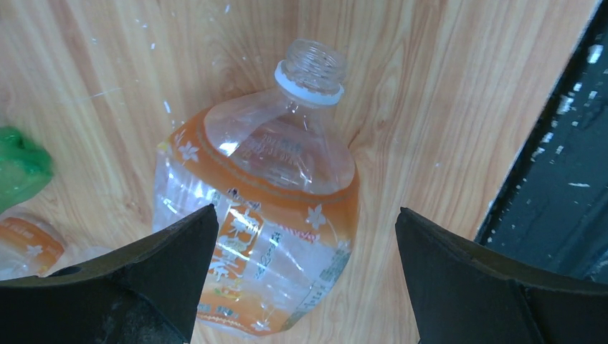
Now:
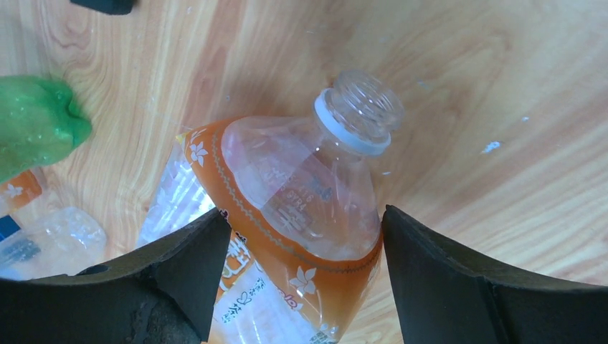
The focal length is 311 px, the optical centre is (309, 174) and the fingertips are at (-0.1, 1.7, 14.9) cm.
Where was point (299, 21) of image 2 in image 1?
out of view
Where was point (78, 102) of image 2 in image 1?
[29, 139]
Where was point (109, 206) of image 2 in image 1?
[108, 226]
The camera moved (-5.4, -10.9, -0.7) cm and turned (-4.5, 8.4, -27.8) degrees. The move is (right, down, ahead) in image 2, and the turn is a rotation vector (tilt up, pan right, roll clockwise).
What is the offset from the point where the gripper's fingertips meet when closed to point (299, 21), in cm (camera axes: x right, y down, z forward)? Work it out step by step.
In image 1: out of view, so can't triangulate
Estimated depth ≈ 13.2 cm
Right of the camera = (x - centre x) * depth / focal length = (299 - 309) * 13.2 / 311 = -0.4 cm
Down from the camera = (y - centre y) * depth / focal length = (21 - 174) * 13.2 / 311 = -6.5 cm
Offset = (right, down, depth) - fingertips = (-0.4, -6.5, 13.2) - (-0.1, 1.7, 14.9) = (-0.3, -8.2, -1.7) cm
Between the fingers? no
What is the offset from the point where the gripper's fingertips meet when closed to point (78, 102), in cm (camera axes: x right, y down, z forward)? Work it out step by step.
In image 1: (29, 139)
Lens distortion: small
Without the rotation = (29, 139) rotated by (4.5, -8.4, 27.8) degrees = (-8, -57)
Parallax in y = -57 - 102 = -159 px
Pixels from centre = -57 - 174 = -231 px
Depth = (focal length * move down - pixels from centre * move ahead) / parallax = (311 * (-10.9) - (-231) * (-0.7)) / (-159) = (-3389.9 - 161.7) / (-159) = -3551.6 / (-159) = 22.3 cm
Right of the camera ≈ -16.8 cm
Down from the camera ≈ -5.2 cm
Offset = (right, down, depth) - fingertips = (-16.8, -5.2, 22.3) - (-0.1, 1.7, 14.9) = (-16.7, -6.9, 7.4) cm
Between the fingers? no
